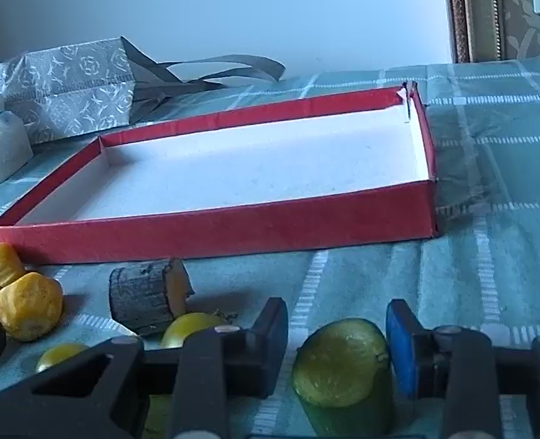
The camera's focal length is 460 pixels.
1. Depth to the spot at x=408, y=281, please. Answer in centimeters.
22.0
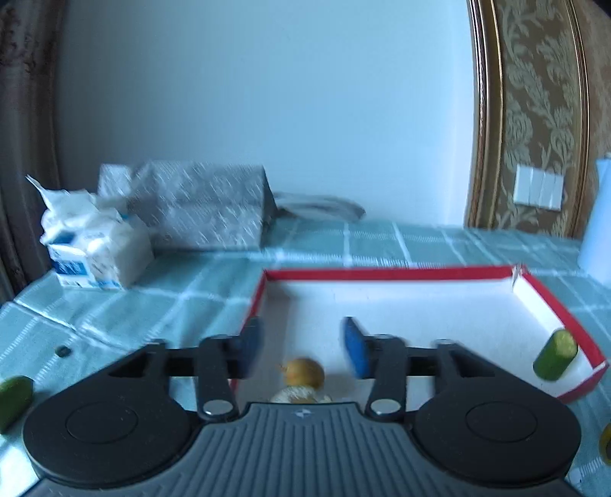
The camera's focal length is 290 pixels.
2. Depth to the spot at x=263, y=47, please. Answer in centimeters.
54.1
